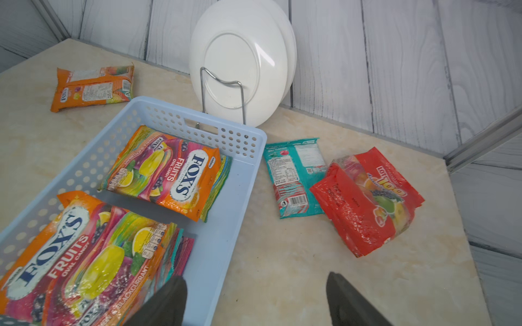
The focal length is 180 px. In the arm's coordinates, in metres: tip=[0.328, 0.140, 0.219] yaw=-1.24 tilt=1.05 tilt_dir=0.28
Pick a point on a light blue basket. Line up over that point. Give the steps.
Light blue basket: at (240, 140)
Spot straight below the gripper: (244, 295)
Error right in the picture ≈ -0.021 m
Error up in the picture ≈ 0.226 m
Picture right, in the arm's axes = (cos(yaw), sin(yaw)) = (cos(-1.24), sin(-1.24)) = (0.325, -0.946)
Picture up, in the arm's axes = (-sin(yaw), cos(yaw)) = (0.946, 0.325)
Move = error right · picture right + error up · picture up = -0.021 · (0.325, -0.946) + 0.226 · (0.946, 0.325) = (0.207, 0.093) m
Goal = tip + move = (0.328, 0.140) + (0.207, 0.093) = (0.535, 0.233) m
Length of the move = √(0.207² + 0.093²) = 0.227 m
Lined up to begin with (within 0.02 m)? 0.227 ≥ 0.02, so no
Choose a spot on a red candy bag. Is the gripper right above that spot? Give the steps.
Red candy bag: at (367, 197)
Spot straight below the gripper: (244, 295)
Error right in the picture ≈ 0.193 m
Error up in the picture ≈ 0.127 m
Picture right, in the arm's axes = (cos(yaw), sin(yaw)) = (cos(-1.24), sin(-1.24)) = (0.325, -0.946)
Picture up, in the arm's axes = (-sin(yaw), cos(yaw)) = (0.946, 0.325)
Move = error right · picture right + error up · picture up = 0.193 · (0.325, -0.946) + 0.127 · (0.946, 0.325) = (0.183, -0.141) m
Goal = tip + move = (0.328, 0.140) + (0.183, -0.141) = (0.511, -0.001) m
Length of the move = √(0.183² + (-0.141)²) = 0.231 m
Lined up (within 0.02 m)? 0.231 ≥ 0.02, so no
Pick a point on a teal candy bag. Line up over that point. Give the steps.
Teal candy bag: at (296, 164)
Spot straight below the gripper: (244, 295)
Error right in the picture ≈ 0.094 m
Error up in the picture ≈ 0.208 m
Picture right, in the arm's axes = (cos(yaw), sin(yaw)) = (cos(-1.24), sin(-1.24)) = (0.325, -0.946)
Picture up, in the arm's axes = (-sin(yaw), cos(yaw)) = (0.946, 0.325)
Move = error right · picture right + error up · picture up = 0.094 · (0.325, -0.946) + 0.208 · (0.946, 0.325) = (0.227, -0.021) m
Goal = tip + move = (0.328, 0.140) + (0.227, -0.021) = (0.555, 0.119) m
Length of the move = √(0.227² + (-0.021)²) = 0.228 m
Lined up to begin with (within 0.02 m)? 0.228 ≥ 0.02, so no
